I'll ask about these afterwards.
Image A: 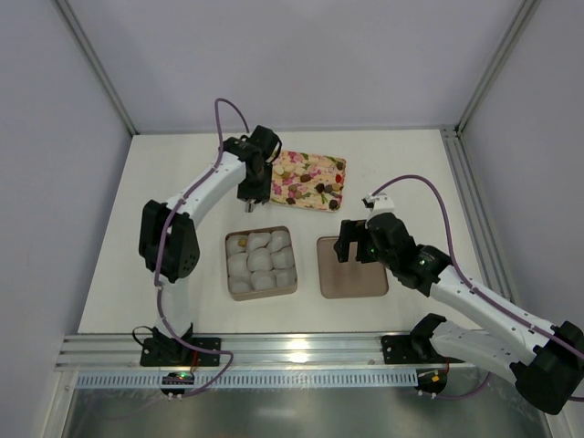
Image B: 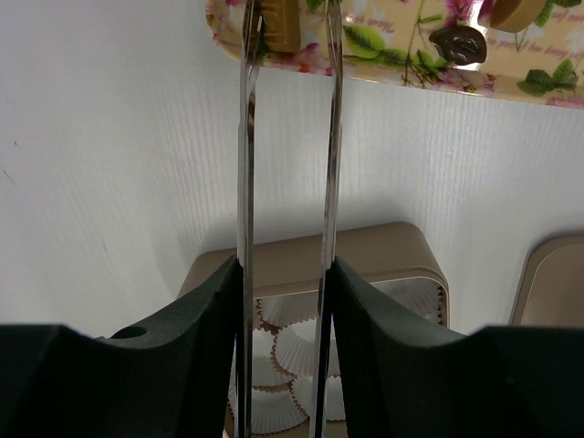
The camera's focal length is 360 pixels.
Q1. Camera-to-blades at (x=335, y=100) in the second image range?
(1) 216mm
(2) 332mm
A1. (1) 216mm

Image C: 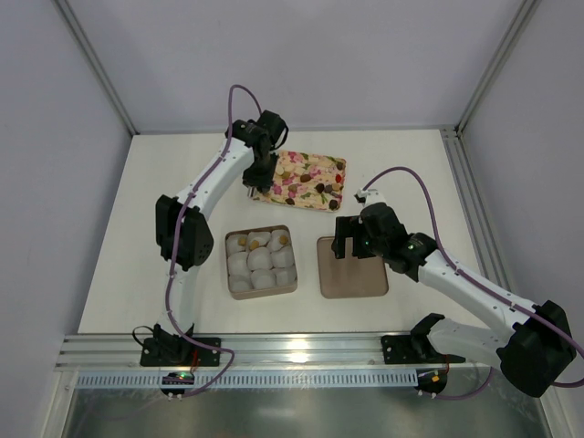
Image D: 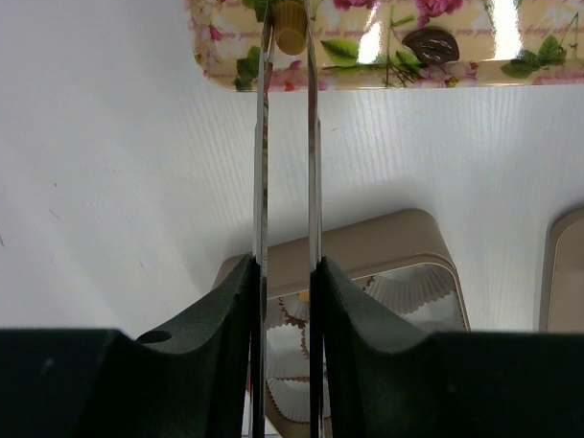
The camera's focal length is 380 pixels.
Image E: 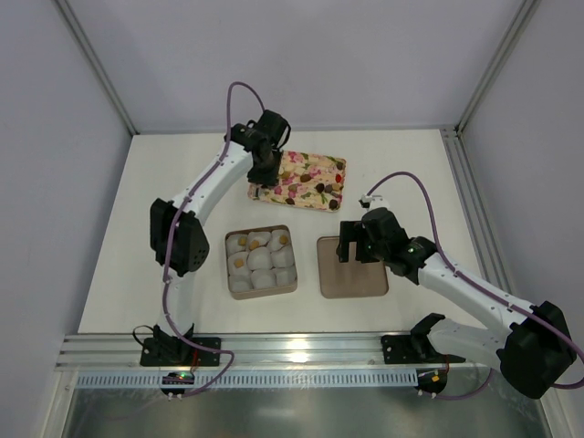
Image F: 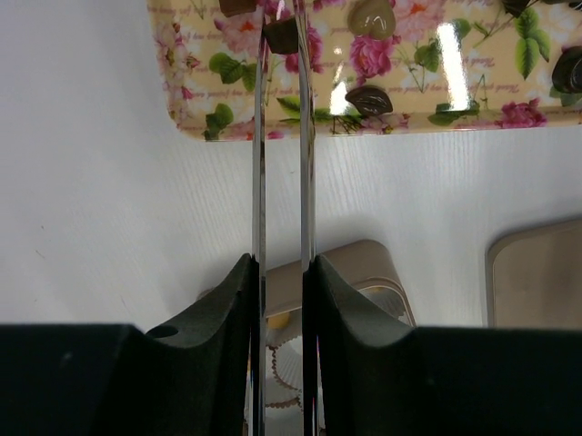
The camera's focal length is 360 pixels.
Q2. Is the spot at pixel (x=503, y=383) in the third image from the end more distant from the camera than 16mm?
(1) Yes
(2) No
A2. (1) Yes

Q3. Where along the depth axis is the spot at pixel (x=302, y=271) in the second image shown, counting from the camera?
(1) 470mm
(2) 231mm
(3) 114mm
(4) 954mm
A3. (2) 231mm

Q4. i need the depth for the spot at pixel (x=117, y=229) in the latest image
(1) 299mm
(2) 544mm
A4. (1) 299mm

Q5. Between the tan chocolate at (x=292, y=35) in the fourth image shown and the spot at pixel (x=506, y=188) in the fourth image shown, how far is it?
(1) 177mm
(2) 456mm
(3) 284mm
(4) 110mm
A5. (1) 177mm

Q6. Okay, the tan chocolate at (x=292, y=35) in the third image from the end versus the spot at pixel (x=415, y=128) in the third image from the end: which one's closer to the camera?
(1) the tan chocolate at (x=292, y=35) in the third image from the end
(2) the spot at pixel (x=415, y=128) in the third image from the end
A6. (1) the tan chocolate at (x=292, y=35) in the third image from the end

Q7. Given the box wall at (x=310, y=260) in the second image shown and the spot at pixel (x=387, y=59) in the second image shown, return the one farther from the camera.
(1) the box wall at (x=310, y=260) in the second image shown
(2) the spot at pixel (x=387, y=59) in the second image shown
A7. (1) the box wall at (x=310, y=260) in the second image shown

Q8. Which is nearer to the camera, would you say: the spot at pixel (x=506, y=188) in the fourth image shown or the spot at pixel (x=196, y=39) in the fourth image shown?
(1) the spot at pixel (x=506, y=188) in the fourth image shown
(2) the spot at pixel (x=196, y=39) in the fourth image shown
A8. (2) the spot at pixel (x=196, y=39) in the fourth image shown

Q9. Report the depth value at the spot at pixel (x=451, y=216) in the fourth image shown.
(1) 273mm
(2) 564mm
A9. (1) 273mm

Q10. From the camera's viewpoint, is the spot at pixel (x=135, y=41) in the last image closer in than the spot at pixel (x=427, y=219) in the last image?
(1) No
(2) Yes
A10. (2) Yes

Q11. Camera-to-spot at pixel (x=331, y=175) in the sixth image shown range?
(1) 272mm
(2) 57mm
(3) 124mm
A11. (1) 272mm

